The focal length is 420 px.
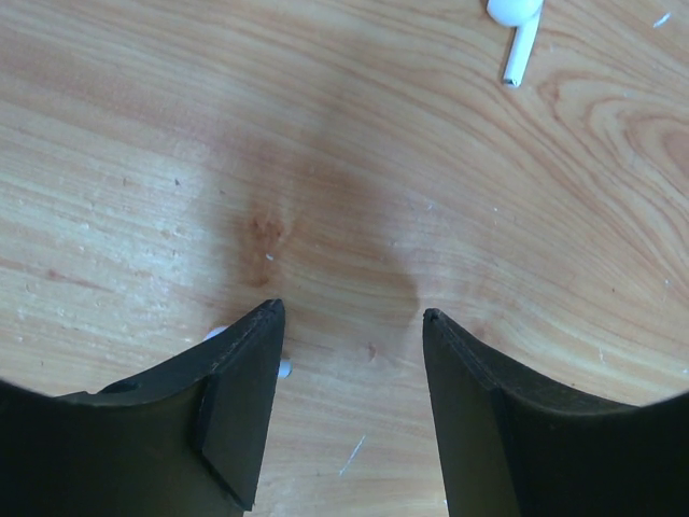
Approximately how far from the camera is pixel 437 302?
161mm

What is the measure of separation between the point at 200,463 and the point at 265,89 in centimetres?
10.6

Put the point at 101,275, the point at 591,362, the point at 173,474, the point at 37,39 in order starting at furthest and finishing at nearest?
the point at 591,362
the point at 101,275
the point at 37,39
the point at 173,474

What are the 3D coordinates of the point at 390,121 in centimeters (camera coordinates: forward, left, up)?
(14.0, -1.3, 4.7)

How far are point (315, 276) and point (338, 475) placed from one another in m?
0.089

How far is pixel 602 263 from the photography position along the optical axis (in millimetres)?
169

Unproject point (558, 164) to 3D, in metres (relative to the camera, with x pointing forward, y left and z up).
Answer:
(0.154, -0.076, 0.036)

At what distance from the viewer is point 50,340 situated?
141 mm

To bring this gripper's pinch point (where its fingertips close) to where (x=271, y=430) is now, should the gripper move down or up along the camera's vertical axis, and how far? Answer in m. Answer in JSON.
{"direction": "down", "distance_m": 0.048}

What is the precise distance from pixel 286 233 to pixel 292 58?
0.182ft

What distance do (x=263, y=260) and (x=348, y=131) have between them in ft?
0.171

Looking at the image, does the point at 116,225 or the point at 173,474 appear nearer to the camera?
the point at 173,474

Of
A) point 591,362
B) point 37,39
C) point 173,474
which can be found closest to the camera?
point 173,474

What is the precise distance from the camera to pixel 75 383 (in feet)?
0.482

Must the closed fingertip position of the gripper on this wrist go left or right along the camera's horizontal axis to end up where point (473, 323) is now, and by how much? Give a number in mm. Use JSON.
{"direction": "right", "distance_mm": 49}

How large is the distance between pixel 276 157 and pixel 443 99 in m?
0.059

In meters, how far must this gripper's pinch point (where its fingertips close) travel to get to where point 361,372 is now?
0.029

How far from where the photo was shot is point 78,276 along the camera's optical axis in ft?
0.450

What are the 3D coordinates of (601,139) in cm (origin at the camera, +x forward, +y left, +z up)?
(15.4, -9.3, 4.5)

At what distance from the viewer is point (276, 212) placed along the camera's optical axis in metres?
0.142

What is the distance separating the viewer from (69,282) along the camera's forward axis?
137 millimetres

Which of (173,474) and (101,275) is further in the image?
(101,275)

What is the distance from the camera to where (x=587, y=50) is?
0.473 feet

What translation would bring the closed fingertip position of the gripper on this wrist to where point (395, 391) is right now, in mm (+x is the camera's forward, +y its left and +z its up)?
(20, -19, -34)

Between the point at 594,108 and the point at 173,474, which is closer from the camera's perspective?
the point at 173,474

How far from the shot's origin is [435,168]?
5.79 inches

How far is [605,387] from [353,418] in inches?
4.52
